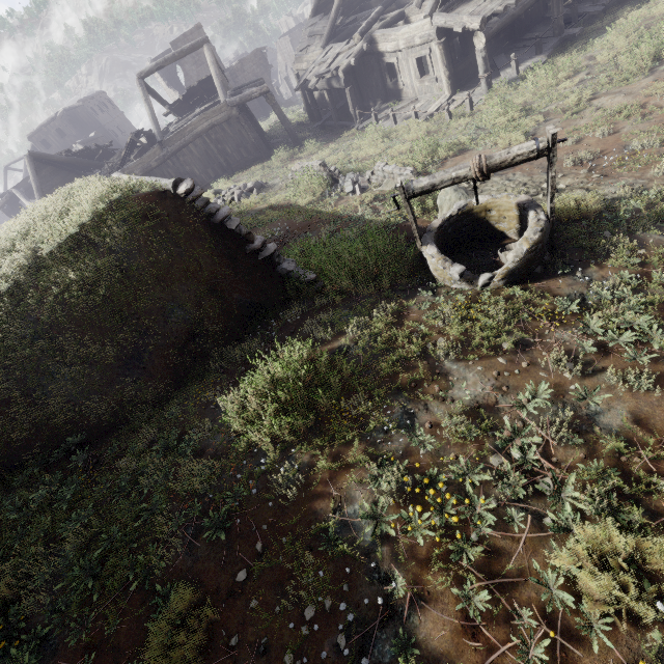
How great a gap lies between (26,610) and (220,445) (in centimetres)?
245

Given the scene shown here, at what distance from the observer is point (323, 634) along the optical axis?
2885 millimetres

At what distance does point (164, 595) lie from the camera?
339 centimetres

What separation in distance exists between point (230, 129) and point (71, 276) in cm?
1791

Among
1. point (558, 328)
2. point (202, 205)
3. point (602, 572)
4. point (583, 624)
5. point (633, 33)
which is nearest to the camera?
point (583, 624)

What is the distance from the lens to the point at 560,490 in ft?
10.3

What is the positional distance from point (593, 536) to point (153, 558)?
4.25 m

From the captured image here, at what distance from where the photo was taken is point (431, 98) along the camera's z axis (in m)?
16.8

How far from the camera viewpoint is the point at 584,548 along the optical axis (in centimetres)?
267

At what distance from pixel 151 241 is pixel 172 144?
702 inches

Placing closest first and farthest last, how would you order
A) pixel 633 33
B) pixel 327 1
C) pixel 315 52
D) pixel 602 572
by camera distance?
pixel 602 572
pixel 633 33
pixel 315 52
pixel 327 1

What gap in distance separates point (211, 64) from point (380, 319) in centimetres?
2245

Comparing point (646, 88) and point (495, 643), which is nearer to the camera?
point (495, 643)

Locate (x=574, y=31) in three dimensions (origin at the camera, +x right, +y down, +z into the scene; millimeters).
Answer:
(10643, -13196, 14586)

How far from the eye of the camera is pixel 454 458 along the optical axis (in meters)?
3.64

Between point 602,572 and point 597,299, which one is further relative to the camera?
point 597,299

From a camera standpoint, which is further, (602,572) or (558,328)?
(558,328)

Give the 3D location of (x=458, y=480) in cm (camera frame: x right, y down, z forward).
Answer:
(133, 157, 350)

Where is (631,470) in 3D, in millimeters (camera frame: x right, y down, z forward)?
(2770, 1282, 3072)

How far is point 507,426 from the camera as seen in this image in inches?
147

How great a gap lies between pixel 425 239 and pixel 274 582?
219 inches

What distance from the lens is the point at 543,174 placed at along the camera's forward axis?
800cm

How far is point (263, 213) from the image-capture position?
12375 millimetres
